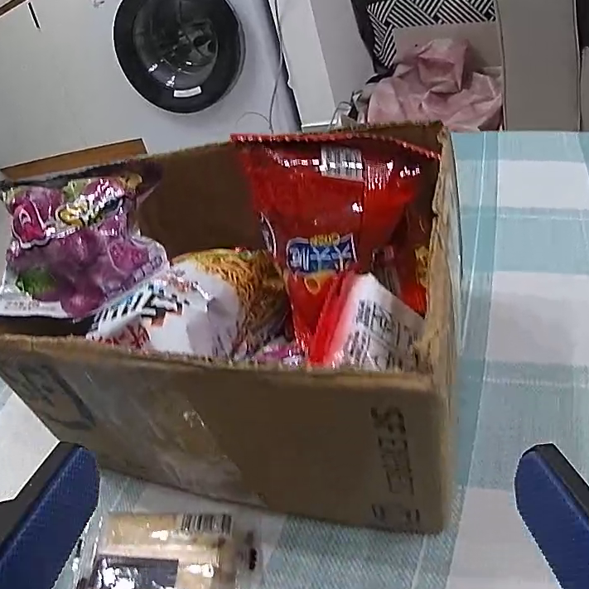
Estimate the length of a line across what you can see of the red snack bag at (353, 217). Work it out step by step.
True span ≈ 6.5 cm
Endpoints: (266, 244), (413, 200)
Apparent span = √((413 - 266)² + (244 - 200)²) = 153 px
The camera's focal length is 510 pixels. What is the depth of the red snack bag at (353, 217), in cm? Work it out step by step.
Distance from the camera = focal length · true span / apparent span = 510 · 6.5 / 153 = 21.7 cm
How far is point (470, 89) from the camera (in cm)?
157.4
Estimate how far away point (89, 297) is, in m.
0.219
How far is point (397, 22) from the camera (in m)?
1.679
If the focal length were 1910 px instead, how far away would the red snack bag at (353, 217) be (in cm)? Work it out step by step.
Distance from the camera = focal length · true span / apparent span = 1910 · 6.5 / 153 = 81.1 cm
